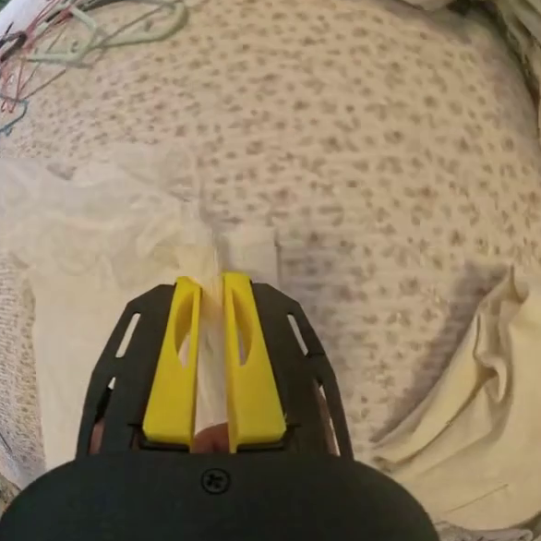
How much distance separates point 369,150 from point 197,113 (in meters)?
0.173

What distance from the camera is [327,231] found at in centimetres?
21.8

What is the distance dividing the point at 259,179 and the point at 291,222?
4.9 cm

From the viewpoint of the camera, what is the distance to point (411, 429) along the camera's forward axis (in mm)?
165

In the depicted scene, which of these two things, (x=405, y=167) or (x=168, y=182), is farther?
(x=168, y=182)

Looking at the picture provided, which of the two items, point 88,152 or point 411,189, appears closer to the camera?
point 411,189

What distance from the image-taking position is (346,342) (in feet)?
0.707

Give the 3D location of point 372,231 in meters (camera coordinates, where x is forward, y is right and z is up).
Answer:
(0.211, 0.086, 0.033)

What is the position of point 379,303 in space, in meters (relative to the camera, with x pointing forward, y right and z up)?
(0.210, 0.093, -0.026)

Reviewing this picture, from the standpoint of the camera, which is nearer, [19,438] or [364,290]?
[364,290]

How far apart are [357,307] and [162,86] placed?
0.311 meters

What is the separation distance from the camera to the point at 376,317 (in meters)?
0.211

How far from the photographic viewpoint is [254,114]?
0.224 m

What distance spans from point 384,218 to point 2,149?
2.230 ft

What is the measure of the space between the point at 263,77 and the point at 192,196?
0.143m

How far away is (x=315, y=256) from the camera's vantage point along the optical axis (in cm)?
22.0

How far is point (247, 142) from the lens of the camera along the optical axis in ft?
0.746

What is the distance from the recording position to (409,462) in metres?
0.158

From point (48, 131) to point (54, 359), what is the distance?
363 mm

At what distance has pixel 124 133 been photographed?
0.247m

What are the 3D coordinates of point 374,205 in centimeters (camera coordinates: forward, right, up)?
(21.0, 8.9, 5.4)

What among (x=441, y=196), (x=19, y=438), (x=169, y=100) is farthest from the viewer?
(x=19, y=438)

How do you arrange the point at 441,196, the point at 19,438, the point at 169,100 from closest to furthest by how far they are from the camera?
the point at 441,196 < the point at 169,100 < the point at 19,438
